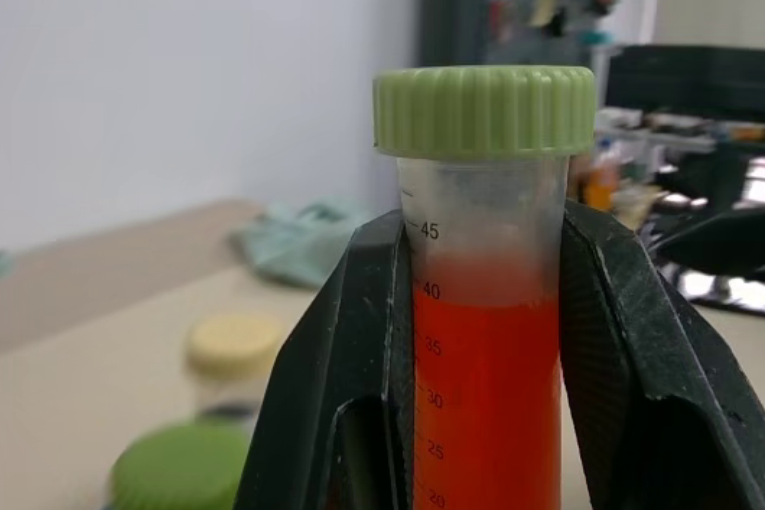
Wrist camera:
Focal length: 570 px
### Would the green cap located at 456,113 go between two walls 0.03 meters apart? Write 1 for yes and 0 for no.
1

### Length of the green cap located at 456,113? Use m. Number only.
0.031

